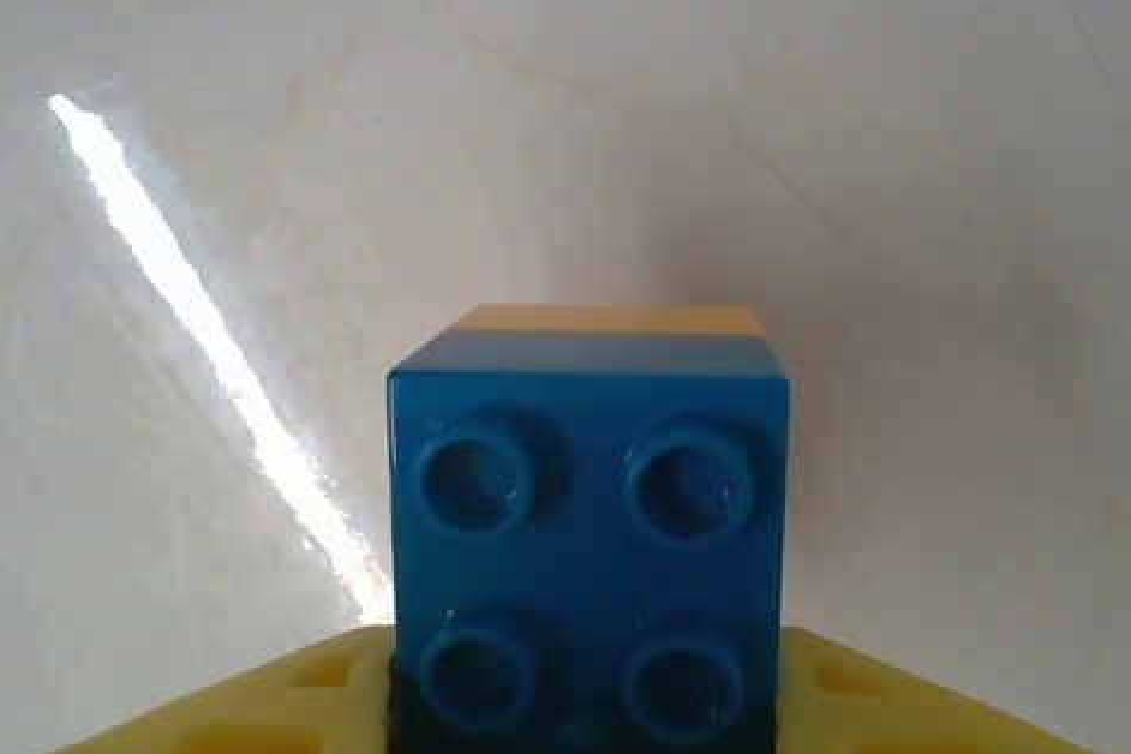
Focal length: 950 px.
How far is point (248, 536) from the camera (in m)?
0.160
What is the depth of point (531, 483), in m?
0.070
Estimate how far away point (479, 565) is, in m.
0.073
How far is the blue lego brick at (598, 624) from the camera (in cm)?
7.5
